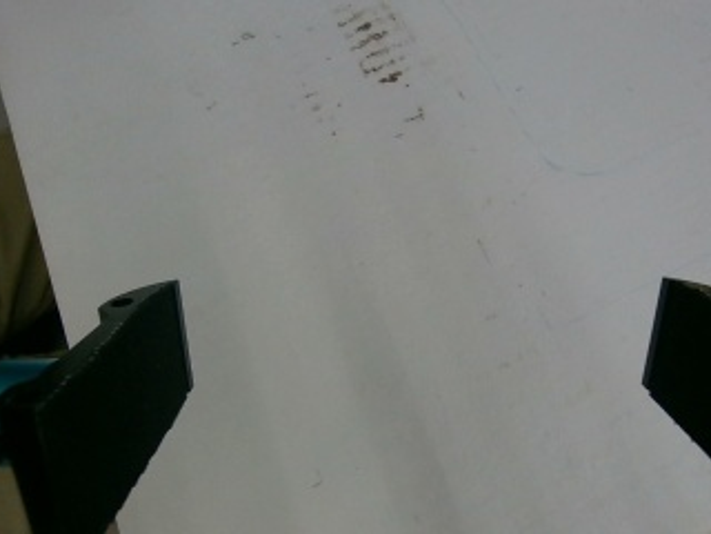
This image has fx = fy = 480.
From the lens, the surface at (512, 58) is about 32 cm away.
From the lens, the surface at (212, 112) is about 31 cm away.
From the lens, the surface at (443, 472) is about 25 cm away.
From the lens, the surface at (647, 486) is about 24 cm away.
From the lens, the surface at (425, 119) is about 31 cm away.
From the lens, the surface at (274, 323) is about 27 cm away.
